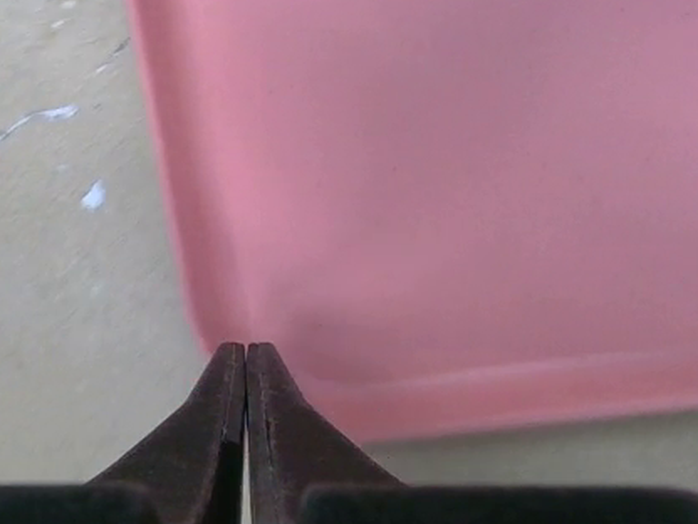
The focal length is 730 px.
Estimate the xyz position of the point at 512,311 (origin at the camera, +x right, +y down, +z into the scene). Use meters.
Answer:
(0.034, 0.011, 0.159)

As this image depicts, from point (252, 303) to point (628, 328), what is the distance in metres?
0.079

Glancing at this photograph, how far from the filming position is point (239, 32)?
16.1cm

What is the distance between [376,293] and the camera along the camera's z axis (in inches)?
6.36

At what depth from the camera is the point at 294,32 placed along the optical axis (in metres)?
0.160

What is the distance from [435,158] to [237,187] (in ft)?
0.143

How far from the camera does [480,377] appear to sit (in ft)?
0.526

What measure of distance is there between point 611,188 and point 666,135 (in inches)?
0.57

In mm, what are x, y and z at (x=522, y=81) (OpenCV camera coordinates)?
(35, -37, 156)

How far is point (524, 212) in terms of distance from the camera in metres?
0.157

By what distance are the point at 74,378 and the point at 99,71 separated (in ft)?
0.247

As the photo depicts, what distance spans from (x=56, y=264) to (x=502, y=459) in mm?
114

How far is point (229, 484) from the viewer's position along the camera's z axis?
76 mm

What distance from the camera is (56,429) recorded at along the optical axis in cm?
17.6

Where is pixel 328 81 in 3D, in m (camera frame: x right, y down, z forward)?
(-0.005, -0.039, 0.160)

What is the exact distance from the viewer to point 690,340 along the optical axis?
156mm

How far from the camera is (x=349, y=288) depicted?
0.162 metres

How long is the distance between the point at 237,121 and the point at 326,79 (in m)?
0.022
